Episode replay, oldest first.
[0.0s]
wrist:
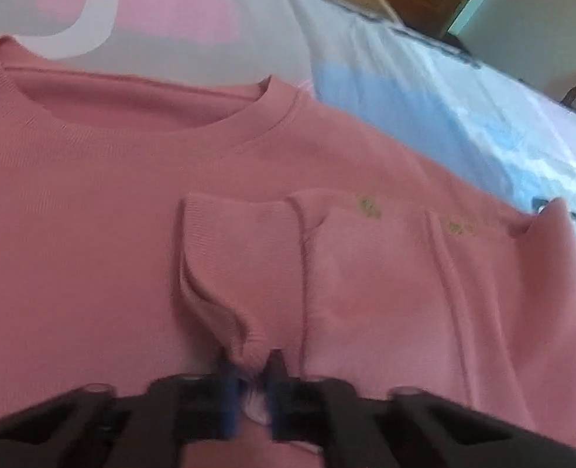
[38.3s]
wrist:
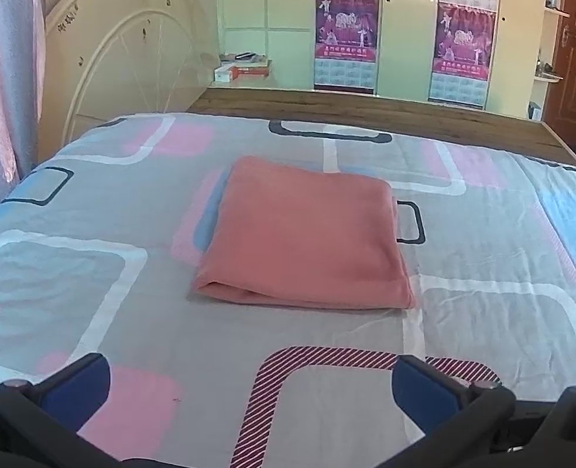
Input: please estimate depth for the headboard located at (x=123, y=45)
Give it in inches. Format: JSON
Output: {"estimate_in": 53.1}
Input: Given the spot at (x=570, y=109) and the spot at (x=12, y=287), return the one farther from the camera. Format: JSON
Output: {"estimate": "spot at (x=570, y=109)"}
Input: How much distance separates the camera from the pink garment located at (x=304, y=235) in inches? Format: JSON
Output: {"estimate_in": 22.1}
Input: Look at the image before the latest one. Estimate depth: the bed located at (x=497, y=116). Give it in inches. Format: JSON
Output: {"estimate_in": 15.3}
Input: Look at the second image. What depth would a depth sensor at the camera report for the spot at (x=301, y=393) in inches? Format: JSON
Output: {"estimate_in": 16.2}
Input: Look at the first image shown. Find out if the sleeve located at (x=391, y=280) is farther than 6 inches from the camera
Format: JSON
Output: {"estimate": true}
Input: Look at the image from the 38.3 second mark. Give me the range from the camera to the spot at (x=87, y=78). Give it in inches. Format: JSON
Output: {"estimate_in": 45.9}
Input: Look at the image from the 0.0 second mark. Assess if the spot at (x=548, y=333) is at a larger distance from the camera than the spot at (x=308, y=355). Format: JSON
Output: {"estimate": true}
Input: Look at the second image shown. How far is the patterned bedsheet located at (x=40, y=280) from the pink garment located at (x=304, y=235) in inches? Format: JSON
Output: {"estimate_in": 14.0}
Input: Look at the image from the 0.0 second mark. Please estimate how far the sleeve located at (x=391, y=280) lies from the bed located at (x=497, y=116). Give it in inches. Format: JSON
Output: {"estimate_in": 11.5}
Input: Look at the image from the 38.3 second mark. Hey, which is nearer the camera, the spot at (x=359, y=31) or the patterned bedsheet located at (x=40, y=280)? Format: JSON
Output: {"estimate": "patterned bedsheet located at (x=40, y=280)"}
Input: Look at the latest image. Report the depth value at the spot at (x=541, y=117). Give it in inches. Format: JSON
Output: {"estimate_in": 119.5}
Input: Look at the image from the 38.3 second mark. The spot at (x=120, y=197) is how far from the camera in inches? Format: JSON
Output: {"estimate_in": 26.3}
